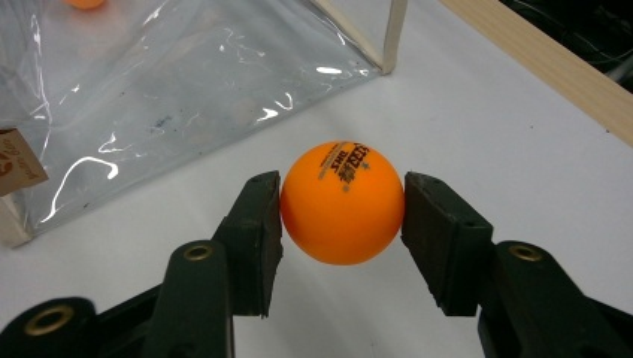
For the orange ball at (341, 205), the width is 1.3 inches.
